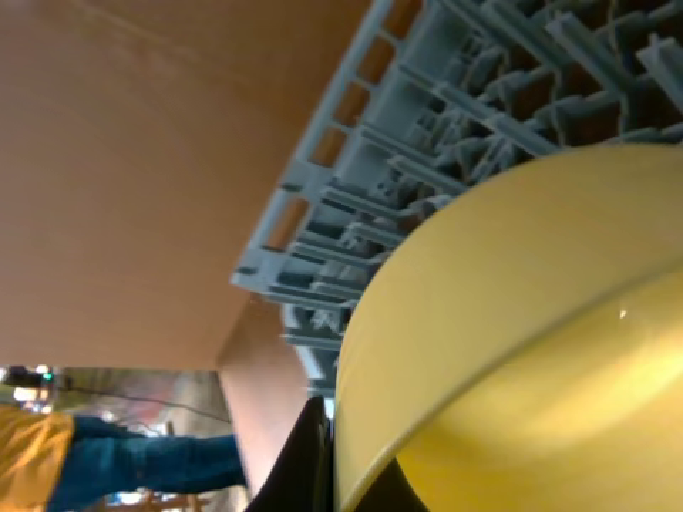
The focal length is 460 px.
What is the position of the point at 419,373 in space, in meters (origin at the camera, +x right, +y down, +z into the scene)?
(0.012, 0.018, 0.070)

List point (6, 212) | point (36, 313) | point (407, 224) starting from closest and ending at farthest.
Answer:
1. point (407, 224)
2. point (6, 212)
3. point (36, 313)

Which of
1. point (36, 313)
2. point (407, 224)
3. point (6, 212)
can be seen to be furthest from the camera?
point (36, 313)

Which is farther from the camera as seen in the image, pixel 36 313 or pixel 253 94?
pixel 36 313

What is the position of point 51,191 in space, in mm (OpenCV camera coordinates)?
(-281, -63, 445)

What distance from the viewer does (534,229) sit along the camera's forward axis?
7.6 cm

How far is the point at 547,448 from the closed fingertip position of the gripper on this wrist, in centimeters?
7.9

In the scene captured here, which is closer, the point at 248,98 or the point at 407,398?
the point at 407,398

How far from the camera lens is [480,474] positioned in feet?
0.44

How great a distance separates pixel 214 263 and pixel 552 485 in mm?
495

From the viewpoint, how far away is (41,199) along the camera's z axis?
446 millimetres

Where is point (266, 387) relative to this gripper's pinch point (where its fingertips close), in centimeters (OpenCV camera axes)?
(-8.8, 12.3, 45.6)

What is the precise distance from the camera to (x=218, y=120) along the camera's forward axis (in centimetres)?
46.8

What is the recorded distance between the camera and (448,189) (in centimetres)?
35.0

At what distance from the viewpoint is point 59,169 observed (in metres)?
0.43

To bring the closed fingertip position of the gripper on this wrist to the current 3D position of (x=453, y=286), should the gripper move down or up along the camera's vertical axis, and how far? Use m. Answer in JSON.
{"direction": "up", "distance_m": 0.029}

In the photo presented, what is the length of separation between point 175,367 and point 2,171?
341 millimetres

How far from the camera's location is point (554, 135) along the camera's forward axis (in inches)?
12.11

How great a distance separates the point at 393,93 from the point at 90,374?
200.8 centimetres

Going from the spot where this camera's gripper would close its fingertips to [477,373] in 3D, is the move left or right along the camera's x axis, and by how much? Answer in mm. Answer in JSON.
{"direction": "right", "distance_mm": 19}

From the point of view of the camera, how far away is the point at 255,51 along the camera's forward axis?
44.2 cm

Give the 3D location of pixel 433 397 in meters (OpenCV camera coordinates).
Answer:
(0.013, 0.020, 0.064)

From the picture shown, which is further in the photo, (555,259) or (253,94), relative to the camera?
(253,94)

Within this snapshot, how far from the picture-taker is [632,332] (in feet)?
0.43

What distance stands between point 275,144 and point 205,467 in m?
1.15

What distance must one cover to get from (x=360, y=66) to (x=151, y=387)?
209.5 cm
